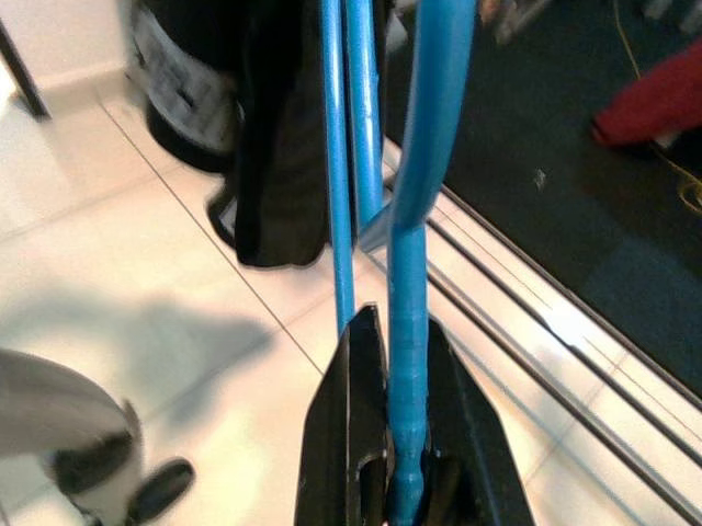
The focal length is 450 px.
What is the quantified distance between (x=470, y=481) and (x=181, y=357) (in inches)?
35.83

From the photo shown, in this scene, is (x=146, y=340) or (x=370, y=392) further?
(x=146, y=340)

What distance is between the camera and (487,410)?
73mm

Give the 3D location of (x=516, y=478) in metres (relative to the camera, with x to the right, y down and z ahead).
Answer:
(0.024, 0.032, 0.065)

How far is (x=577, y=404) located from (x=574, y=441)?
7.6 centimetres

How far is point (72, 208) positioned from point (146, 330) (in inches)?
13.96

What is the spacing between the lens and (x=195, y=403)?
84.1cm

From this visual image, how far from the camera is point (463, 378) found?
0.076 metres

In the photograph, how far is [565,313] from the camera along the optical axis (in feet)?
3.414

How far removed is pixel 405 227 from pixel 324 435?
0.033 meters

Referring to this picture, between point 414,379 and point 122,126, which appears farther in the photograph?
point 122,126

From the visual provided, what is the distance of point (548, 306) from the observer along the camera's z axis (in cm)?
105.0

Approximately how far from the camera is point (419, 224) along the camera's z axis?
6.3 centimetres

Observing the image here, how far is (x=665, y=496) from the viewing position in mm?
827

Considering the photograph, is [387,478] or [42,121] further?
[42,121]

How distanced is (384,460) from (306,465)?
0.038 ft

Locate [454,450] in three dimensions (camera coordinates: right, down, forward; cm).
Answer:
(1.5, 2.8, 6.5)

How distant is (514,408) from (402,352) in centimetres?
93.5

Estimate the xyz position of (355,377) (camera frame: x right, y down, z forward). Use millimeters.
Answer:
(1, 20, 74)

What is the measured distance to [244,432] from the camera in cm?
82.5

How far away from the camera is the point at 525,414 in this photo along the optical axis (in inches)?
35.11
